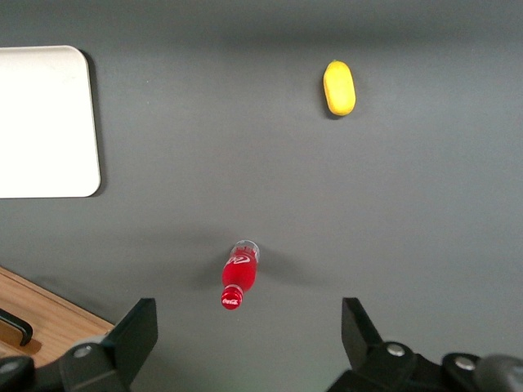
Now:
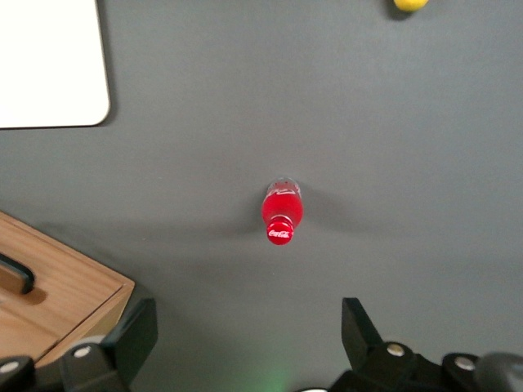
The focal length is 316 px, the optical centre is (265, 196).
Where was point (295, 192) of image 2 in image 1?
[250, 258]
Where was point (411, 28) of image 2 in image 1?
[344, 126]
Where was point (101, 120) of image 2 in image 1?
[92, 192]
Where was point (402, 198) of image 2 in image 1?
[343, 258]
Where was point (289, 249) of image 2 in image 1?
[251, 299]
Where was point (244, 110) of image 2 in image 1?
[212, 186]
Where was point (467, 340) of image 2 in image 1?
hidden
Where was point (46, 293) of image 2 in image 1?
[40, 344]
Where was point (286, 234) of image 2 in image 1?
[235, 302]
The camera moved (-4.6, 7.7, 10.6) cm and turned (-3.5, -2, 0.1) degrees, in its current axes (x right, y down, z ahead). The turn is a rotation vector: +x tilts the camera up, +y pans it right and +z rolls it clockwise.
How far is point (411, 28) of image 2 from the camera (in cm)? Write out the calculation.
In image 1: (344, 126)
Lens distortion: small
With the camera's turn undone = (344, 126) rotated by (3.5, 2, -0.1) degrees = (357, 105)
Disparity in y = 105 - 28 = 77 px
Pixels from centre = 105 - 196 = -91 px
Depth = (focal length * move down - pixels from centre * move ahead) / disparity = (316 * 7.7 - (-91) * 10.6) / 77 = (2433.2 - (-964.6)) / 77 = 3397.8 / 77 = 44.1 cm
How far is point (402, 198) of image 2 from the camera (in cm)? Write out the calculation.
In image 1: (343, 258)
Lens distortion: small
With the camera's turn undone = (343, 258) rotated by (3.5, 2, -0.1) degrees = (354, 238)
Disparity in x = 354 - 402 = -48 px
Pixels from centre = 354 - 265 = 89 px
Depth = (focal length * move right - pixels from centre * move ahead) / disparity = (316 * (-4.6) - 89 * 10.6) / (-48) = (-1453.6 - 943.4) / (-48) = -2397 / (-48) = 49.9 cm
